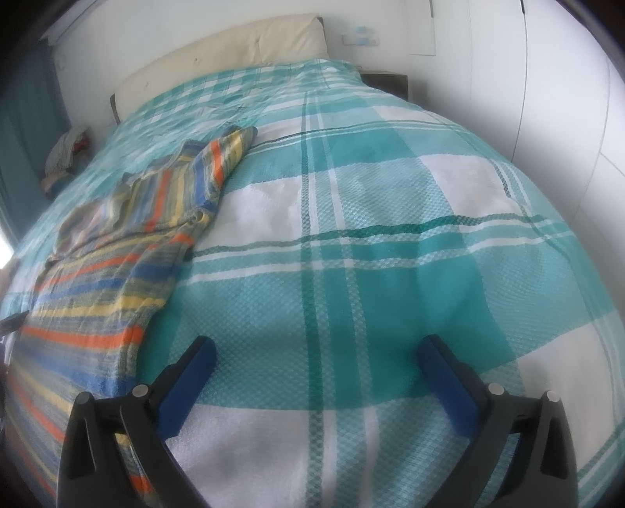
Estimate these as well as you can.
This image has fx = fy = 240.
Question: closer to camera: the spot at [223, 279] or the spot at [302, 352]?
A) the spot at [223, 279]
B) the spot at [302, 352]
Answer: B

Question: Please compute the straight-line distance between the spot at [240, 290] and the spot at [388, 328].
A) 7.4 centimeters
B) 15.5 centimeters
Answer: A

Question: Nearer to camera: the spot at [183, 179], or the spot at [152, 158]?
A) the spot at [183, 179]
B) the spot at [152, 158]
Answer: A

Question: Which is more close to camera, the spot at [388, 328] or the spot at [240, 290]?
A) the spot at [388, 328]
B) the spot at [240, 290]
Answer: A

